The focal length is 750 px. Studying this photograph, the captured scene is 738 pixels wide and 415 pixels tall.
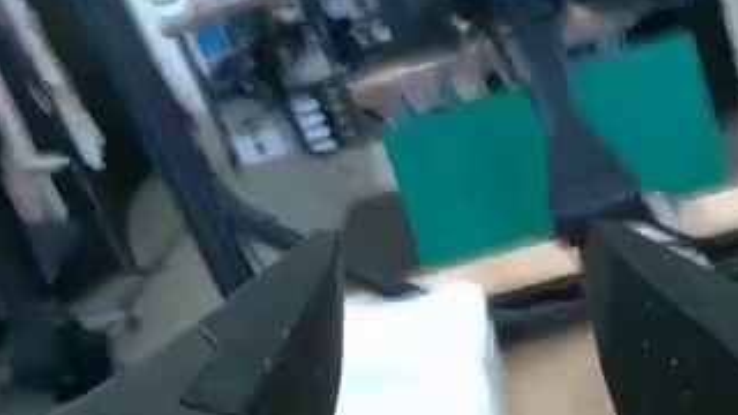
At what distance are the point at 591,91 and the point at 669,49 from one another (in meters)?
0.216

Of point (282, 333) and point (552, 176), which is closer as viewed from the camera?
point (282, 333)

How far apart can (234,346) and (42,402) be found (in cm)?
339.2

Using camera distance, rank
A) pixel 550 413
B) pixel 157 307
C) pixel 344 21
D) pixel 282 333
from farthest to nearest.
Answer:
pixel 157 307
pixel 550 413
pixel 344 21
pixel 282 333

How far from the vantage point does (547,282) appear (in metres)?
0.805

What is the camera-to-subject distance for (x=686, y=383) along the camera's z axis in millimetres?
78

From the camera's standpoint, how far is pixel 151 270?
13.172 feet

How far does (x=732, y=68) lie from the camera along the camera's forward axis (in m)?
2.273

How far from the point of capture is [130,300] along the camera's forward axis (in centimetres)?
375.2

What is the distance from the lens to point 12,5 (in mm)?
3489

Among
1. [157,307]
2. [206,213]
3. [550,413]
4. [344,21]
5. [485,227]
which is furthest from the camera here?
[157,307]

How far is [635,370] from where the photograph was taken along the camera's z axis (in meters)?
0.089

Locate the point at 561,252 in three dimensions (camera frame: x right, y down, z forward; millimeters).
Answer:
(225, 51, 880)

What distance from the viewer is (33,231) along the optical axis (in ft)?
10.987

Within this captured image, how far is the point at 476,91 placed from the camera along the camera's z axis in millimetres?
1998

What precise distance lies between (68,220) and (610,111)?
8.585ft

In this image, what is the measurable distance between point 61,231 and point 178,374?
3655 millimetres

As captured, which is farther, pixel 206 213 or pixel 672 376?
pixel 206 213

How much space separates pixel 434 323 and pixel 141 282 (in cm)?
344.3

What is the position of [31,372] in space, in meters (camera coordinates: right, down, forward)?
(-1.436, 0.694, 3.265)

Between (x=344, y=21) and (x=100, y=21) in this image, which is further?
(x=100, y=21)

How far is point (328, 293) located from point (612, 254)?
0.117 ft

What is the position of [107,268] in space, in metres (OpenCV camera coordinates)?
(-1.325, 0.302, 3.849)
